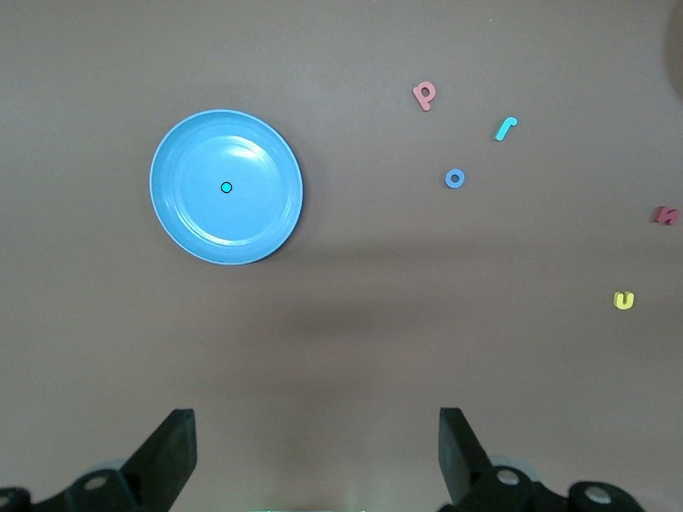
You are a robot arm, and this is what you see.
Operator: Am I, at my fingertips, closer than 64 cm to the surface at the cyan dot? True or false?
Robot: True.
